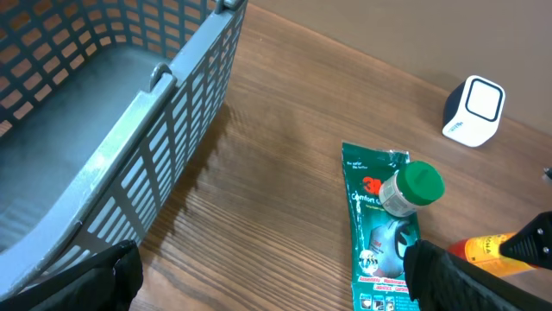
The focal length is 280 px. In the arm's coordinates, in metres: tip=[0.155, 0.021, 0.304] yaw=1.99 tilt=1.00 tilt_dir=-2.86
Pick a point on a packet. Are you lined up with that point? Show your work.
Packet: pixel (384, 233)
Going straight down, the gripper lands at: (223, 301)
Gap right in the picture ≈ 0.244 m
Gap up in the picture ≈ 0.100 m
Picture right, in the arm's axes = (cos(yaw), sin(yaw)) = (cos(1.99), sin(1.99)) = (-0.407, 0.913)
Picture up, in the arm's axes = (-sin(yaw), cos(yaw)) = (-0.913, -0.407)
Move = gap right × picture right + gap up × picture up = 0.244 × (-0.407, 0.913) + 0.100 × (-0.913, -0.407) = (-0.191, 0.182) m
Goal = tip + move = (0.155, 0.021) + (-0.191, 0.182) = (-0.036, 0.203) m
Length of the move = √((-0.191)² + 0.182²) = 0.264 m
Lined up (within 0.02 m)? 0.264 ≥ 0.02, so no
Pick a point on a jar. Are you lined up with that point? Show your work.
Jar: pixel (412, 189)
Going straight down, the gripper lands at: (223, 301)
Gap right in the picture ≈ 0.254 m
Gap up in the picture ≈ 0.146 m
Picture right, in the arm's axes = (cos(yaw), sin(yaw)) = (cos(1.99), sin(1.99)) = (-0.407, 0.913)
Picture up, in the arm's axes = (-sin(yaw), cos(yaw)) = (-0.913, -0.407)
Move = gap right × picture right + gap up × picture up = 0.254 × (-0.407, 0.913) + 0.146 × (-0.913, -0.407) = (-0.237, 0.172) m
Goal = tip + move = (0.155, 0.021) + (-0.237, 0.172) = (-0.082, 0.193) m
Length of the move = √((-0.237)² + 0.172²) = 0.293 m
Lined up (within 0.02 m)? 0.293 ≥ 0.02, so no
